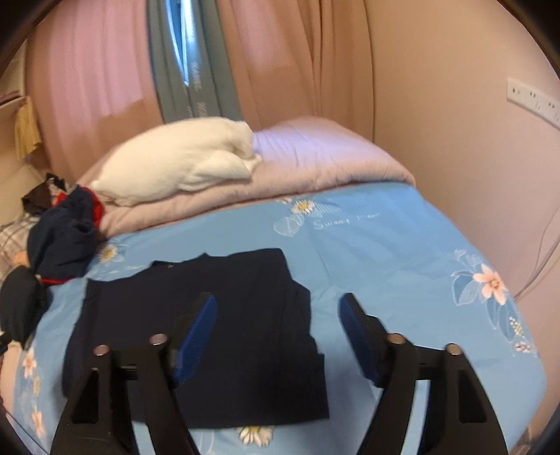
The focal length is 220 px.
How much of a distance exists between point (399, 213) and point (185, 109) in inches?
47.28

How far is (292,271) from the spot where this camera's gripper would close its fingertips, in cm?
27.3

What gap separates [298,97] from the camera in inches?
42.09

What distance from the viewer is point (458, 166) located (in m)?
0.660

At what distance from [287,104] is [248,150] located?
0.727 metres

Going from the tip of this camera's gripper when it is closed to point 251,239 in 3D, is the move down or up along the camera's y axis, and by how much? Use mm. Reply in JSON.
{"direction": "up", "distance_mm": 38}

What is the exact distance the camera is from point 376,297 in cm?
32.8

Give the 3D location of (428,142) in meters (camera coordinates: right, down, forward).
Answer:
(0.735, -0.484, 0.800)

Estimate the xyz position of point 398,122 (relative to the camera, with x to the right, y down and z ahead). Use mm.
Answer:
(676, -673, 963)

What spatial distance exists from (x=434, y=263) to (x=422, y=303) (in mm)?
106

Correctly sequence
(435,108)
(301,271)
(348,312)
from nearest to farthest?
(348,312) < (301,271) < (435,108)

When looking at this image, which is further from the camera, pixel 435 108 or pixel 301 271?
pixel 435 108

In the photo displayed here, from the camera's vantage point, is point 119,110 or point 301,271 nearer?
point 301,271

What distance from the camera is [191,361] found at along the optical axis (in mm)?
75

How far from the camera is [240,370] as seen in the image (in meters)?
0.241

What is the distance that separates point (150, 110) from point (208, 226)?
986mm

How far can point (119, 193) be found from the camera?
53.8 centimetres

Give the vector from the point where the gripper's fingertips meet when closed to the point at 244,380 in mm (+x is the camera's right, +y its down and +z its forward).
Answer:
(-47, 145, 103)

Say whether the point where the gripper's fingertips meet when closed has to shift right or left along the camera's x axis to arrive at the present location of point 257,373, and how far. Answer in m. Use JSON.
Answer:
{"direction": "left", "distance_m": 0.031}

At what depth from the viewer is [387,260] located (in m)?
0.382

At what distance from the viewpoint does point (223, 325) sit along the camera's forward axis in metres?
0.303

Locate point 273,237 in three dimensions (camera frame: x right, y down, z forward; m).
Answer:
(-0.014, -0.005, 0.481)

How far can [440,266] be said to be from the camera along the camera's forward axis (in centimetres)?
34.3

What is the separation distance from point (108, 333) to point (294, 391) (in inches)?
14.45

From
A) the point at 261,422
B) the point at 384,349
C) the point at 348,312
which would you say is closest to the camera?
the point at 384,349

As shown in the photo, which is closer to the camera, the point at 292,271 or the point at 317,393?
the point at 317,393

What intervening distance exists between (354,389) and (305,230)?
34.4 centimetres
